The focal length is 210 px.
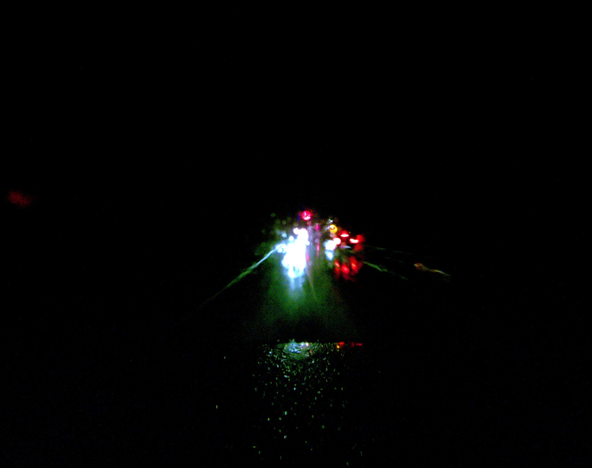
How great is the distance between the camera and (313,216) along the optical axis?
228 feet

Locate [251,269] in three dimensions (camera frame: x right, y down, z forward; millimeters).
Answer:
(-2086, 1481, 9394)

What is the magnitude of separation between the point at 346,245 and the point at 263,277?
26.6 ft

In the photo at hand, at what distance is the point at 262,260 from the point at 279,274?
13.6ft

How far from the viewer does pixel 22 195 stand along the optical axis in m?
4.27

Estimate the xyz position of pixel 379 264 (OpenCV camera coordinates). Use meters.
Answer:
(4.09, 1.38, 10.38)

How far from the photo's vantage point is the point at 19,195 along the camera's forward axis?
4525 millimetres

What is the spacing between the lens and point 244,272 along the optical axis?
8.57 metres

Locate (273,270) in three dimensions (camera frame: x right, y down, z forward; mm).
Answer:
(-1039, 1549, 9332)

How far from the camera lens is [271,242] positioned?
31352 mm

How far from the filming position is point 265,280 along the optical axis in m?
7.33

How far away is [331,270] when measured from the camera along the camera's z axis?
884 cm

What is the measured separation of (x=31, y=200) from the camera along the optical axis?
456cm

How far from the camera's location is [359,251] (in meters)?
14.3
